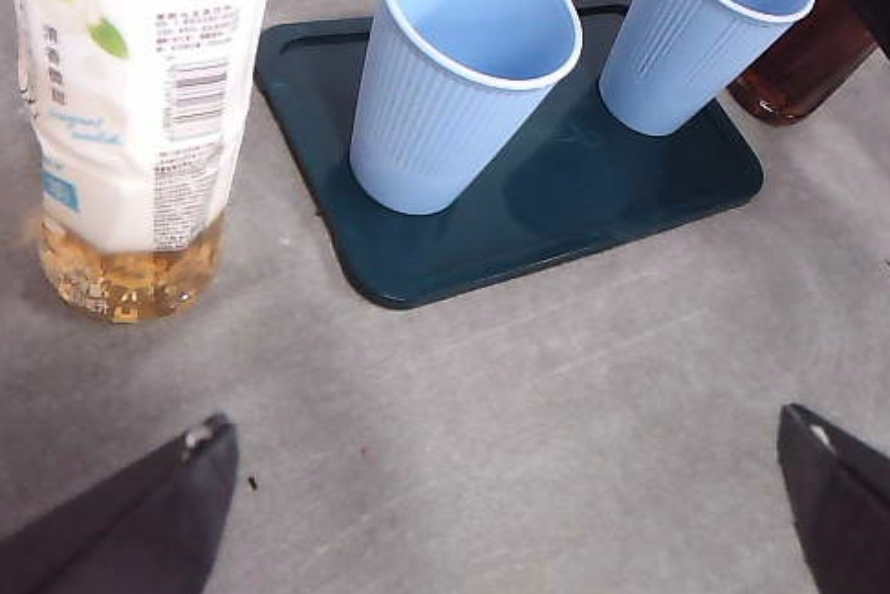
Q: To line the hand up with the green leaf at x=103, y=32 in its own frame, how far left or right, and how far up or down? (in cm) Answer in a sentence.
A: Aligning the claw with the green leaf at x=103, y=32 in the gripper frame takes 9.7 centimeters to the left and 4.6 centimeters up.
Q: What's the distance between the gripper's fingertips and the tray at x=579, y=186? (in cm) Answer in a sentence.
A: The gap between the jaw tips and the tray is about 32.4 centimeters.
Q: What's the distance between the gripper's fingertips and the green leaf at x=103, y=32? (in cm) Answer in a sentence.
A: The gap between the jaw tips and the green leaf at x=103, y=32 is about 14.5 centimeters.
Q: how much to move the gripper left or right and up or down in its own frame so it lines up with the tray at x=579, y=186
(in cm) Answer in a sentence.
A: The sideways and vertical offset from the gripper's axis to the tray at x=579, y=186 is 3.6 centimeters to the right and 5.9 centimeters down.
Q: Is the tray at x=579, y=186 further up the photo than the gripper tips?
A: Yes.
